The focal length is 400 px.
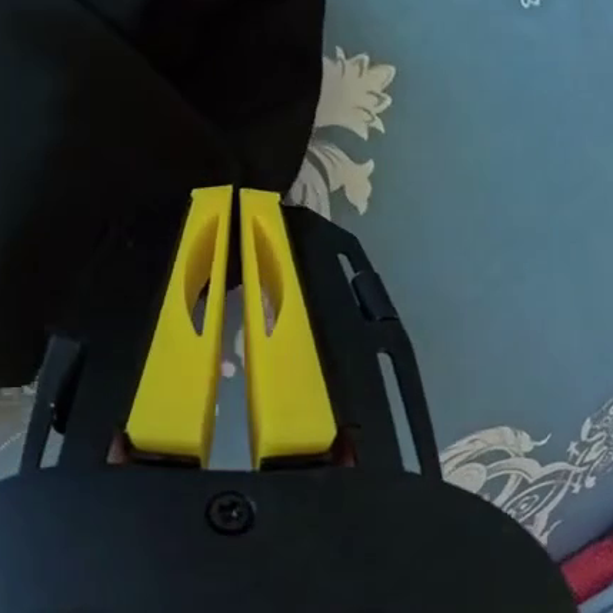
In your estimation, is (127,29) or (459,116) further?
(459,116)

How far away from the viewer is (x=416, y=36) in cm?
20.3

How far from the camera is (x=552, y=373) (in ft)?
0.909

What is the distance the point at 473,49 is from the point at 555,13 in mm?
82

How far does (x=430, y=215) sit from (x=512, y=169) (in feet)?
0.212

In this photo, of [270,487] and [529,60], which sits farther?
[529,60]

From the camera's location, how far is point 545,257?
251 millimetres

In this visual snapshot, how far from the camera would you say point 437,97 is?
0.215m

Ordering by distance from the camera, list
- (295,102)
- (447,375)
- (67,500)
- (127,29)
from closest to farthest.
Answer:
(67,500) < (127,29) < (295,102) < (447,375)

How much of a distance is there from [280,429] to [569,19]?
1.049 ft

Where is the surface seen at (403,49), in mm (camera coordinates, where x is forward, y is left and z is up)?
(205, -65, 148)

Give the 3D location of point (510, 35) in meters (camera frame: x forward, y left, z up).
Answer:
(0.206, -0.144, 0.164)

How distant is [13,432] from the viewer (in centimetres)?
24.8

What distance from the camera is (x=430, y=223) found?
0.775ft

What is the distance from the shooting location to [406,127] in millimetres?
218

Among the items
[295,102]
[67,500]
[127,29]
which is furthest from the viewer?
[295,102]

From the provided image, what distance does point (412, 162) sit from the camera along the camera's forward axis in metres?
0.225

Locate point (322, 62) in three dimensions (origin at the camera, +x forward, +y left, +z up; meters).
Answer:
(0.184, -0.012, 0.126)

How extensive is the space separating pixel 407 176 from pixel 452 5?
11.7cm

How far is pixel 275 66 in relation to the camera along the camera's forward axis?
0.570 ft

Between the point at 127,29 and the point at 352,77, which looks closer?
the point at 127,29

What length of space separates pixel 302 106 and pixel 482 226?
0.136 metres

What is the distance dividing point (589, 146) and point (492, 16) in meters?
0.112
